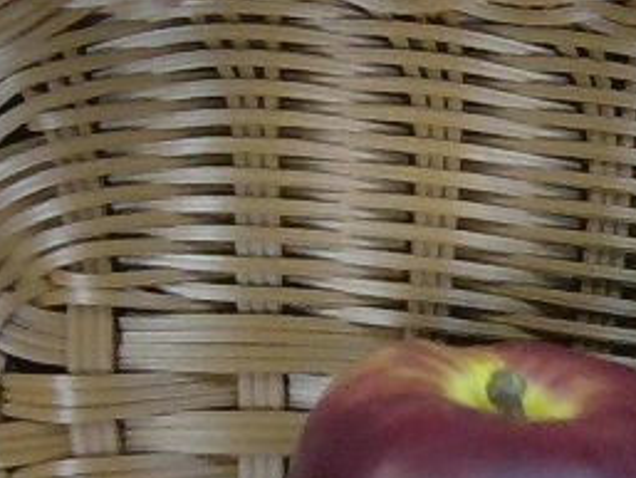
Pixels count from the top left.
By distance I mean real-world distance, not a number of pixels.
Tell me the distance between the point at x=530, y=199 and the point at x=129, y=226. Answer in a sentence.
A string stretched from the point at x=530, y=199 to the point at x=129, y=226 would measure 7.5 centimetres.

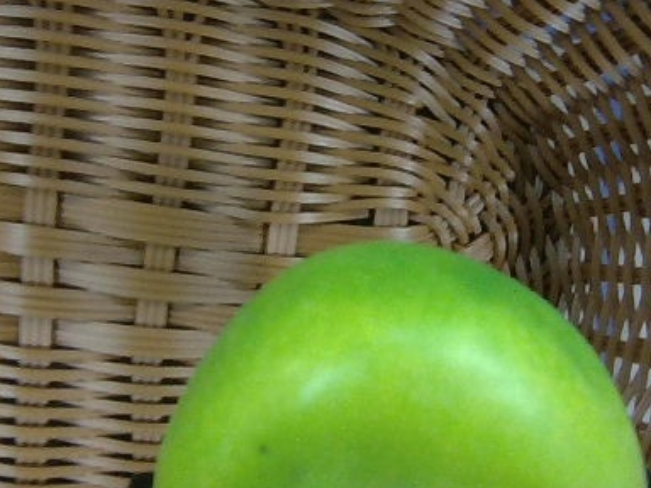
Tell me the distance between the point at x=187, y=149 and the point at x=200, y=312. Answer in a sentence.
A string stretched from the point at x=187, y=149 to the point at x=200, y=312 would measure 4.6 centimetres.

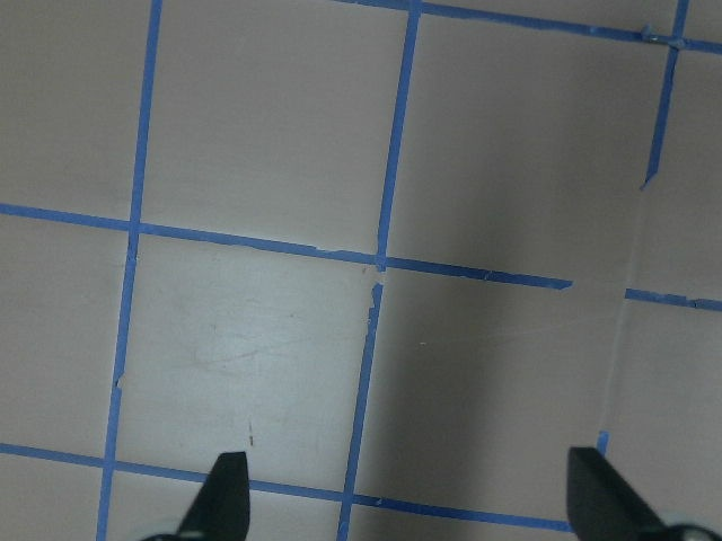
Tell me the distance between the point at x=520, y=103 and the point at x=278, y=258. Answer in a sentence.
A string stretched from the point at x=520, y=103 to the point at x=278, y=258 would measure 27.1 centimetres.

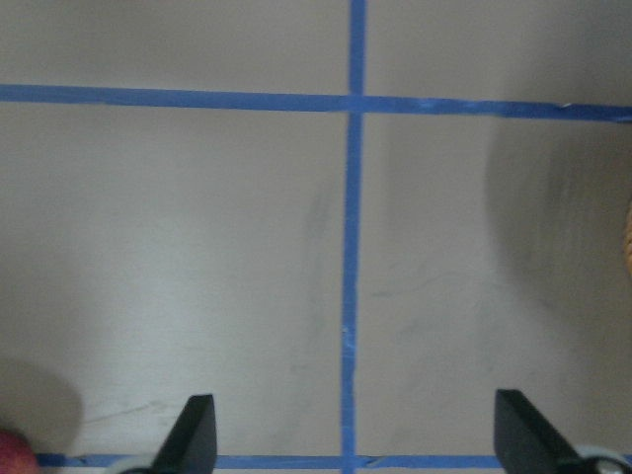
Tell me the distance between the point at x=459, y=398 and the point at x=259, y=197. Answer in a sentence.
A string stretched from the point at x=459, y=398 to the point at x=259, y=197 would measure 18.8 centimetres.

